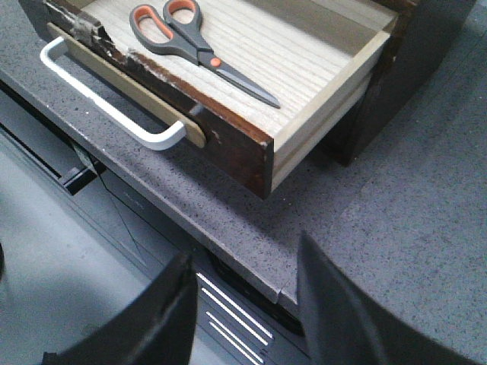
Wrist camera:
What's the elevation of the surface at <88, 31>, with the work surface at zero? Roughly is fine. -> 17 centimeters
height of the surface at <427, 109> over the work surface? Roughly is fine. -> 0 centimeters
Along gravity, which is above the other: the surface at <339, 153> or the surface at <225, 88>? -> the surface at <225, 88>
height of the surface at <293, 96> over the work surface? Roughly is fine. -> 12 centimeters
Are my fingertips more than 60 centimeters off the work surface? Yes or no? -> no
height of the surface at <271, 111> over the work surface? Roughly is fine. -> 11 centimeters
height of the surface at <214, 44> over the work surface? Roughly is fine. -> 12 centimeters
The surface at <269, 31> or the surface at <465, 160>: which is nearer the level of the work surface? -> the surface at <465, 160>
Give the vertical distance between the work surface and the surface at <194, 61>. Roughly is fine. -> 12 centimeters
